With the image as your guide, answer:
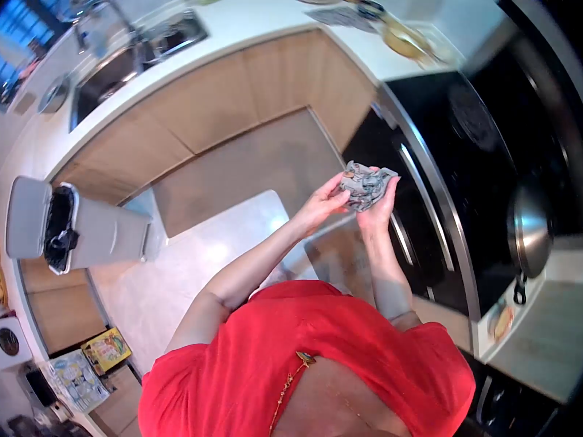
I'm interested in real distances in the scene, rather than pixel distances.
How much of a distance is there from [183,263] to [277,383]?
4.174 ft

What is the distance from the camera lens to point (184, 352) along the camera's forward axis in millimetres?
200

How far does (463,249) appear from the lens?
1.743 feet

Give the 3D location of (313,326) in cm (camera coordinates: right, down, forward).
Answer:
(2.7, 12.7, 24.3)

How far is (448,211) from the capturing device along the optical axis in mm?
552

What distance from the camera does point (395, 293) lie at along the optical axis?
1.243 feet

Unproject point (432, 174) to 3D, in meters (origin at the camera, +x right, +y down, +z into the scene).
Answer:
(0.428, -0.131, 0.568)

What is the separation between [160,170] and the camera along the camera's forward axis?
1161 millimetres

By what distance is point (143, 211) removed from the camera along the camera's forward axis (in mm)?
1247

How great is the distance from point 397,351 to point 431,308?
2.513 ft

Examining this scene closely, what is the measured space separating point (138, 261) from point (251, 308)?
1416mm

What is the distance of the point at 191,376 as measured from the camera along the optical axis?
6.46 inches

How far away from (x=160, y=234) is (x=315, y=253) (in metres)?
1.00

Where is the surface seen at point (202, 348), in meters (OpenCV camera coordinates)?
(-0.100, 0.151, 0.212)

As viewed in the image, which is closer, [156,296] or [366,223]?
[366,223]

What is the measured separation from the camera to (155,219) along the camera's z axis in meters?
1.26

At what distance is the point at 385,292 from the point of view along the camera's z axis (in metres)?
0.39

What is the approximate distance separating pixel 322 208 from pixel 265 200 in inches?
40.00

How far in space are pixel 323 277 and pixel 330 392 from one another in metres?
1.15
